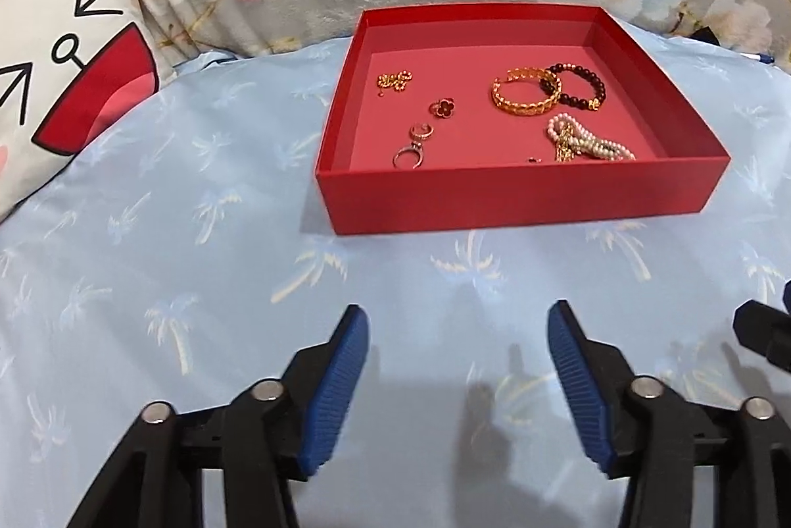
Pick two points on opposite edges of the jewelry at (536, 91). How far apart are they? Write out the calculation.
Physical size: about 5.9 cm
Opposite edges: (491, 91), (561, 91)
Size in pixels = 561 - 491 = 70 px
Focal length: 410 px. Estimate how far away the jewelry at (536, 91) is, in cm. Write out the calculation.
Depth = focal length * physical size / size in pixels = 410 * 5.9 / 70 = 34.6 cm
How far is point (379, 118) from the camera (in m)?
0.307
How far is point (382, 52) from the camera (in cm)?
38.4
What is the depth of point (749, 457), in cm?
4.7
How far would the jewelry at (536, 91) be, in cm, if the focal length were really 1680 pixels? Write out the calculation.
Depth = focal length * physical size / size in pixels = 1680 * 5.9 / 70 = 141.6 cm
